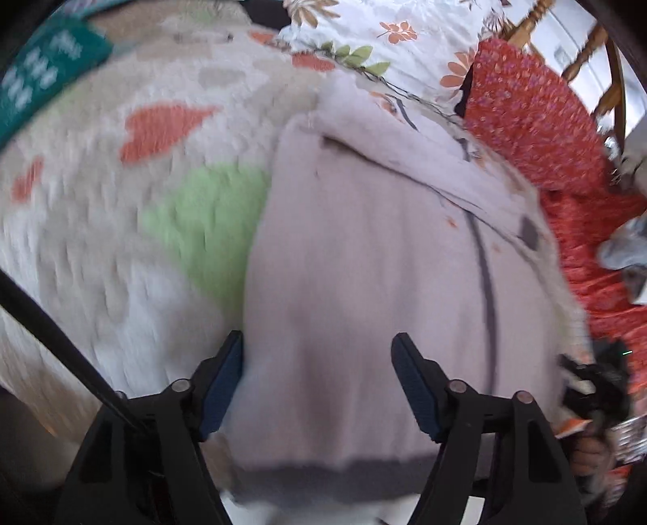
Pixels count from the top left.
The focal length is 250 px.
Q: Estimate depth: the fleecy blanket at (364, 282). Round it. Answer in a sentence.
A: The camera is 16 centimeters from the fleecy blanket at (364, 282).
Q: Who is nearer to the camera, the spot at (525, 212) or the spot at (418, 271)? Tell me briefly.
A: The spot at (418, 271), by the look of it.
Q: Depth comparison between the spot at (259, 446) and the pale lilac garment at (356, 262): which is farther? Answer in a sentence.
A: The pale lilac garment at (356, 262), it's more distant.
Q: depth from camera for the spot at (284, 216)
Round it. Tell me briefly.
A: Approximately 15 centimeters.
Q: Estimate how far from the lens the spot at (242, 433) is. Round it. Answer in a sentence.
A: That's 10 centimeters.
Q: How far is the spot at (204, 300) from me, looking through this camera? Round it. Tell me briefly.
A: 11 centimeters from the camera.
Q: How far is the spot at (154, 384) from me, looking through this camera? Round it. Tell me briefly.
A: 9 centimeters.
